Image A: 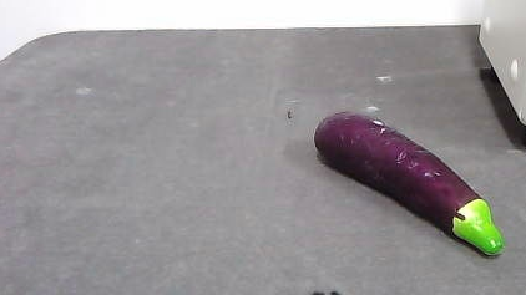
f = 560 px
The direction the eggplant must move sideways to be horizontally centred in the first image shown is left.
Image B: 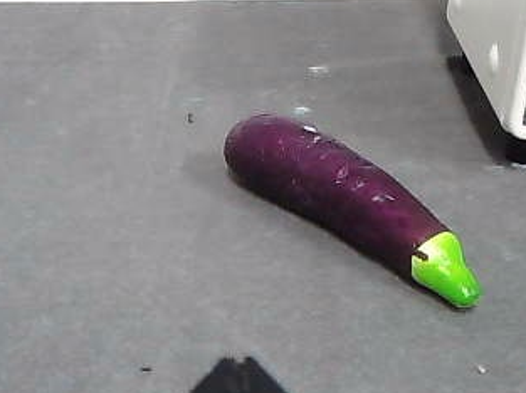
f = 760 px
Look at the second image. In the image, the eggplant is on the right.
